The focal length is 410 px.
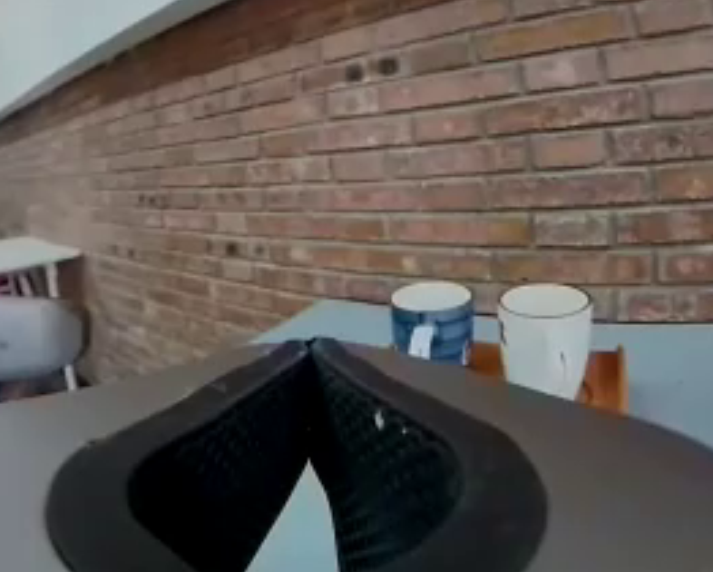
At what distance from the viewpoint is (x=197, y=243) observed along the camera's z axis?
1040mm

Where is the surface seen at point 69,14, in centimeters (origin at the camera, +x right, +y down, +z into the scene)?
(-92.2, -80.3, 91.1)

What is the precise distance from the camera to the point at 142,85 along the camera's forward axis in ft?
3.25

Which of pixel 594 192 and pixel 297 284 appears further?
pixel 297 284

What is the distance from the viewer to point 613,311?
59.9 centimetres

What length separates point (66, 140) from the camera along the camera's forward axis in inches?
53.07

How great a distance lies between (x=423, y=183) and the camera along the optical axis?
26.81 inches

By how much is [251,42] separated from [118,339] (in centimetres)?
123.2

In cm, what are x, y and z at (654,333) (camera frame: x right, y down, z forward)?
(41.6, 9.0, 55.0)

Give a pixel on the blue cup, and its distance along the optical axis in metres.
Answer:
(428, 322), 0.362 metres

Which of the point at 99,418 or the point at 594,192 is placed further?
the point at 594,192

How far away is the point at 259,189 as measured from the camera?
86.9cm

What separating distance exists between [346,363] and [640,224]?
23.58 inches

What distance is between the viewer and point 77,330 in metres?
0.13

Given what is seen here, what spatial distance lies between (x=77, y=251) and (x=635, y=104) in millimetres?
1828

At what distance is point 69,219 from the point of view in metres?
1.48

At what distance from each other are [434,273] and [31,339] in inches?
25.75

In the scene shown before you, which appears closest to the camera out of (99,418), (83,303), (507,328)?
(99,418)
